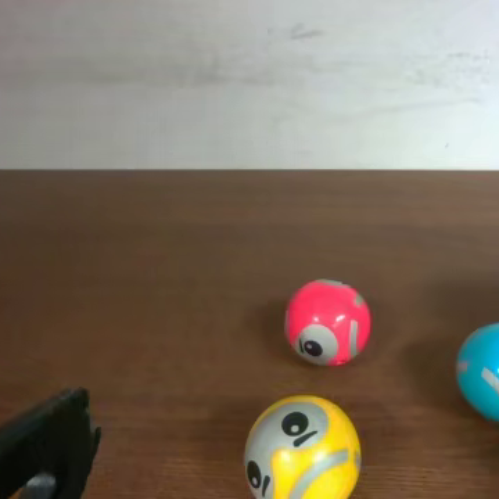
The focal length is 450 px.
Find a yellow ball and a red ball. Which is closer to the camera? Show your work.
Yellow ball: at (304, 445), depth ≈ 20.3 cm
Red ball: at (329, 313), depth ≈ 29.1 cm
Compare the depths: 20.3 < 29.1
Closer to the camera: yellow ball
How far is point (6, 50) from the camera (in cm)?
55.5
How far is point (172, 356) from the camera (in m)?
0.33
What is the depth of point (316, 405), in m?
0.22
